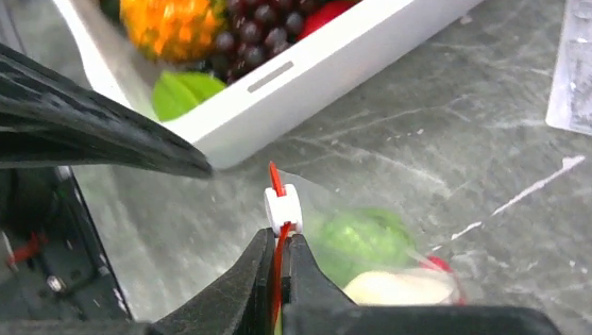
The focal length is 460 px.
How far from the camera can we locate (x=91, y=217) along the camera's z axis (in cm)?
46.4

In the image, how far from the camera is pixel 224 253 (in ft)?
1.415

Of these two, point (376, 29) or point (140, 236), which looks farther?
point (140, 236)

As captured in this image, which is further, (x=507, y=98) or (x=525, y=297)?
(x=507, y=98)

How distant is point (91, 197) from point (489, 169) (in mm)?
392

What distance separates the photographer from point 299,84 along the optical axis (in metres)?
0.355

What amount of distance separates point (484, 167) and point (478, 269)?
9.4 centimetres

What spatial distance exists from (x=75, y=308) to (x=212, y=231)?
5.82 inches

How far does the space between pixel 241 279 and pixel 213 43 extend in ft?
1.231

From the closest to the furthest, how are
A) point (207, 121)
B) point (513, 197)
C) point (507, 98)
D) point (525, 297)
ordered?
point (207, 121), point (525, 297), point (513, 197), point (507, 98)

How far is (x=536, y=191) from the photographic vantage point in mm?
409

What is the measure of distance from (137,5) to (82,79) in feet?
0.488

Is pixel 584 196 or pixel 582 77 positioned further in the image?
pixel 582 77

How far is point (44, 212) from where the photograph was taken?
0.441 meters

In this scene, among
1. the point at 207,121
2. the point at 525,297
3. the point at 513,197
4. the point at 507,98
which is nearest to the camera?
the point at 207,121

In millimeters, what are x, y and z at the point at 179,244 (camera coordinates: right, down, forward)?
(-112, 74, 441)

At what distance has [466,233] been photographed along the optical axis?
0.405 meters

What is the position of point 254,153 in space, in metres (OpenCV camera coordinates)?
(-0.041, -0.013, 0.453)

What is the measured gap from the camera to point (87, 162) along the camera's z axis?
12.5cm

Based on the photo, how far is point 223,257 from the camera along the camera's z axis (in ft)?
1.410

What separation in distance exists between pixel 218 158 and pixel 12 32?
1.163 ft

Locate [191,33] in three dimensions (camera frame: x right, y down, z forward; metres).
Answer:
(-0.096, -0.123, 0.431)

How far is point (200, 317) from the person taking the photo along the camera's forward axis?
0.080 meters
